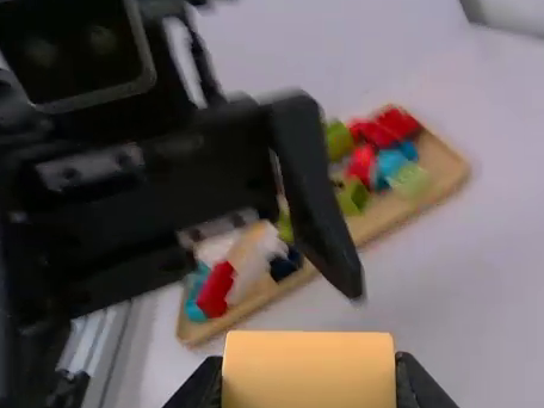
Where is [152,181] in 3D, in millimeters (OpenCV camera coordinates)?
(-46, -8, 185)

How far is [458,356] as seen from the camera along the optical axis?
32.2 centimetres

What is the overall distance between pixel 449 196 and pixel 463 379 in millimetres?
208

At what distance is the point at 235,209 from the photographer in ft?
0.665

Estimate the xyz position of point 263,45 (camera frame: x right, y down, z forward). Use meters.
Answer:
(-0.013, -0.253, 0.753)

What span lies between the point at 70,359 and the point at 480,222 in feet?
1.709

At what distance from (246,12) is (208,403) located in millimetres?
730

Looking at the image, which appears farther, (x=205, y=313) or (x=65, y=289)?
(x=205, y=313)

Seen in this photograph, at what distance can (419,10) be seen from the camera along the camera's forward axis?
0.752 metres

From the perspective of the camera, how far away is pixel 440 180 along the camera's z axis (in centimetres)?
48.4

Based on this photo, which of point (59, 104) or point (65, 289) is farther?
point (65, 289)

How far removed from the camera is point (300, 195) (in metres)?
0.158

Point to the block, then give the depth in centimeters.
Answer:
[309,401], 7.9 centimeters

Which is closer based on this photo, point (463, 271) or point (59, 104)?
point (59, 104)

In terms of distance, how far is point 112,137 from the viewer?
0.172 metres

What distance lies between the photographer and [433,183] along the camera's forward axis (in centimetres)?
48.7

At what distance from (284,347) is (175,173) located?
0.377 feet

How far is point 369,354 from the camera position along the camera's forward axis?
82 mm
